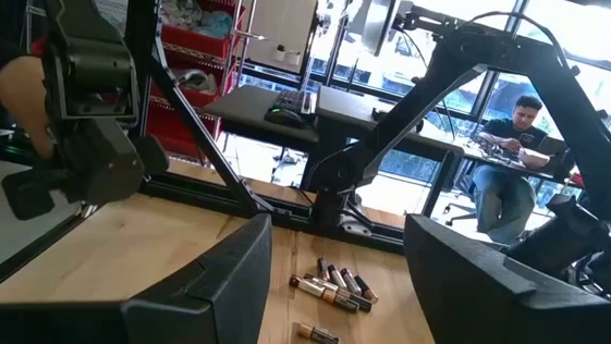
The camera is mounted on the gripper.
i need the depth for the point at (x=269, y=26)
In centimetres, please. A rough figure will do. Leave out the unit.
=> 274
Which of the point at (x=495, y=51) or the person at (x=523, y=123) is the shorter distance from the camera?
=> point at (x=495, y=51)
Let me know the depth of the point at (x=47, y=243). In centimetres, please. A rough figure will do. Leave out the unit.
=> 44
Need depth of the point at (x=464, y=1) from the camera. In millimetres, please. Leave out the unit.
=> 3293
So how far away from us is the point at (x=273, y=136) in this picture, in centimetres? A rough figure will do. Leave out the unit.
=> 106
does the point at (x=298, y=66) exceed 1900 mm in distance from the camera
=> Yes
